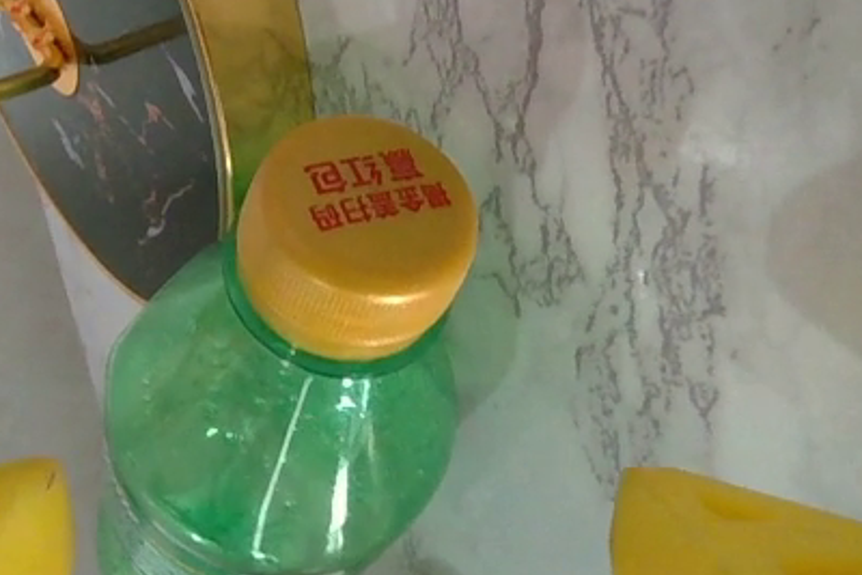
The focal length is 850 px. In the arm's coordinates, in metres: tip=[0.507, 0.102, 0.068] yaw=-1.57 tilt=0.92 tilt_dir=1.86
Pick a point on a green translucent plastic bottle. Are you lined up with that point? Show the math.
Green translucent plastic bottle: pixel (279, 410)
Where the gripper would land if lowered straight down: (630, 300)
Gap right in the picture ≈ -0.025 m
Gap up in the picture ≈ -0.015 m
Picture right, in the arm's axes = (cos(yaw), sin(yaw)) = (cos(-1.57), sin(-1.57)) = (0.001, -1.000)
Picture up, in the arm's axes = (-sin(yaw), cos(yaw)) = (1.000, 0.001)
Move = gap right · picture right + gap up · picture up = -0.025 · (0.001, -1.000) + (-0.015) · (1.000, 0.001) = (-0.015, 0.025) m
New position = tip + move = (0.507, 0.102) + (-0.015, 0.025) = (0.492, 0.127) m
Length of the move = √((-0.015)² + 0.025²) = 0.029 m
Lined up (within 0.02 m)? 0.029 ≥ 0.02, so no
